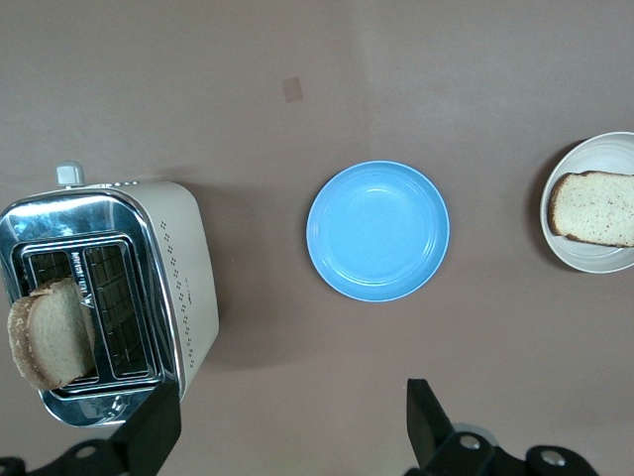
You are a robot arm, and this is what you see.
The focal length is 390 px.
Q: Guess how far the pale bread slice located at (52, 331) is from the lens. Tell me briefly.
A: Looks like 357 mm.
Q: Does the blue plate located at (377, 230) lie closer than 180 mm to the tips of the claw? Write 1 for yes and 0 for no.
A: 0
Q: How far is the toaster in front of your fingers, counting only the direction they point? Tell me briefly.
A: 205 mm forward.
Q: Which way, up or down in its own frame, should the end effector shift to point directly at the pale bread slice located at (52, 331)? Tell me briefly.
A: It's down.
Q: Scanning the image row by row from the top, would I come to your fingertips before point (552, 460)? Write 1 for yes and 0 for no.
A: 1.
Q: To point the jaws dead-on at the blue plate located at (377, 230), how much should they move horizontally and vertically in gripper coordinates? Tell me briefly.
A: The gripper should go 92 mm right and 45 mm up.
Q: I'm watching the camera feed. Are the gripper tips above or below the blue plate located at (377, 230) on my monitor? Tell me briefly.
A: In the picture, the gripper tips are below the blue plate located at (377, 230).
